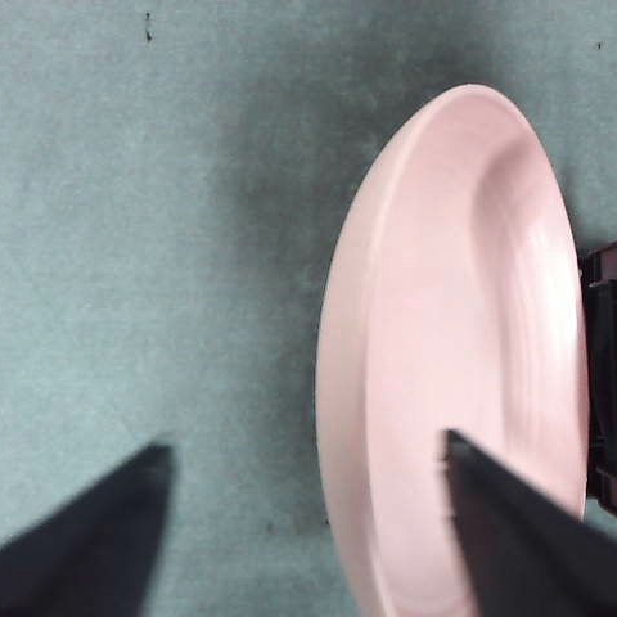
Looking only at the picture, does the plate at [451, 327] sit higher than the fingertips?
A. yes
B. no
A.

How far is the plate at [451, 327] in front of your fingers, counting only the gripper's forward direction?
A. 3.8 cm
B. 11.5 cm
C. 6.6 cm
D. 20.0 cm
B.

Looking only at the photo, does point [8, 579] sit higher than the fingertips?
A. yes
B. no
B.

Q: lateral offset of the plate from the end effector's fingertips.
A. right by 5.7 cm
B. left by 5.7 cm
A.

